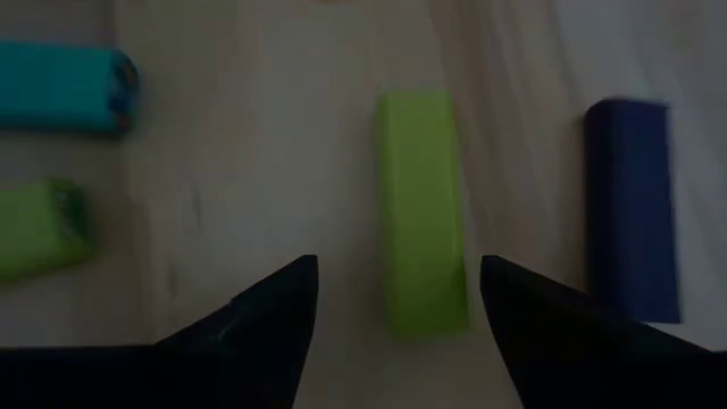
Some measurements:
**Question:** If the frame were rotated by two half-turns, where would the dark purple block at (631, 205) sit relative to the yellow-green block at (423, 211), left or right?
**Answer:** Right

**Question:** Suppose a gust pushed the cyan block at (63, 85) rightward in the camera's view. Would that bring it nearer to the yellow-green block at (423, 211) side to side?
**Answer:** Yes

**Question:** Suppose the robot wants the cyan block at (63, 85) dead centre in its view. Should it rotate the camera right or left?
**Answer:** Left

